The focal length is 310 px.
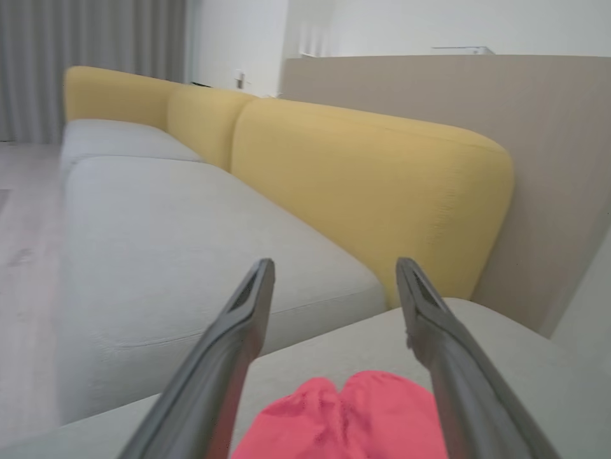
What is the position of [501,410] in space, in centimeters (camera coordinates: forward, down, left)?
(5.6, 3.6, -3.9)

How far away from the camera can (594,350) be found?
0.808 m

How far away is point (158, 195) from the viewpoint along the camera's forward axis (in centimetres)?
84.7

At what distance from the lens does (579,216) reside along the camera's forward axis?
65.0 cm

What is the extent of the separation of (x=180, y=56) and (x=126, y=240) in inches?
122.74

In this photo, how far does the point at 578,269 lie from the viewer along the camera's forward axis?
0.673 metres

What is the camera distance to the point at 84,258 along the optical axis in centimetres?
56.6

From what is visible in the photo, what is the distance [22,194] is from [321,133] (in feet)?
5.388

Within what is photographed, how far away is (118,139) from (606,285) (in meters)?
2.001

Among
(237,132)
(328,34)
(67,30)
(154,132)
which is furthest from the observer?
(67,30)

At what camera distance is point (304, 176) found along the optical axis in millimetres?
1010

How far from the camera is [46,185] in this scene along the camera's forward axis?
1.833 meters

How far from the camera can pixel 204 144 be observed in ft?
5.650

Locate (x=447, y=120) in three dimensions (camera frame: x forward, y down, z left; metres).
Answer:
(0.928, -0.333, -0.435)

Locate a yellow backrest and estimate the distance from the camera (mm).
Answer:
[371,185], 768 mm

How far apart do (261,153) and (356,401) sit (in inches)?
43.74

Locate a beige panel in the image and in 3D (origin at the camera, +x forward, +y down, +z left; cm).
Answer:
(531, 127), at (73.6, -25.7, -56.7)

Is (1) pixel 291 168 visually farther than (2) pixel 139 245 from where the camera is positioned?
Yes

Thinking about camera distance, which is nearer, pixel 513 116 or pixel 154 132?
pixel 513 116
